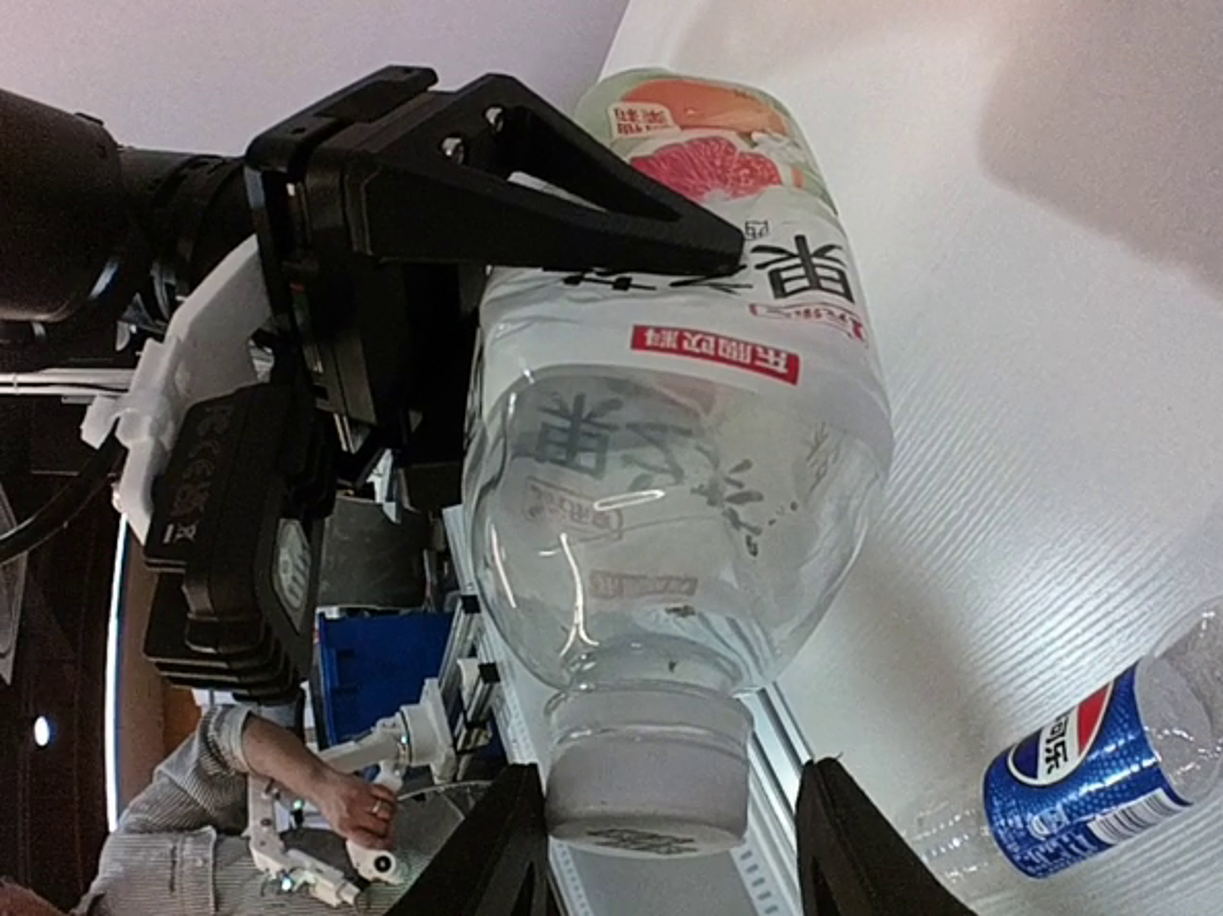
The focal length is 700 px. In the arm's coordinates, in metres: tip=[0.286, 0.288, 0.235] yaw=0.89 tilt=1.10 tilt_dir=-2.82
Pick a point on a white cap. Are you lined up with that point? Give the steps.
White cap: at (651, 766)
Where the gripper would land, going straight down: (670, 798)
Gap right in the image ≈ 0.004 m
Gap up in the image ≈ 0.007 m
Image right, in the arm's axes = (cos(yaw), sin(yaw)) = (cos(0.89), sin(0.89)) = (0.629, 0.777)
Image up, in the arm's axes = (-sin(yaw), cos(yaw)) = (-0.777, 0.629)
Move = gap right × image right + gap up × image up = 0.004 × (0.629, 0.777) + 0.007 × (-0.777, 0.629) = (-0.003, 0.008) m
New position = tip + move = (0.286, 0.288) + (-0.003, 0.008) = (0.283, 0.296) m
Length of the move = √((-0.003)² + 0.008²) = 0.009 m
Lined up (within 0.02 m)? 0.009 < 0.02, so yes
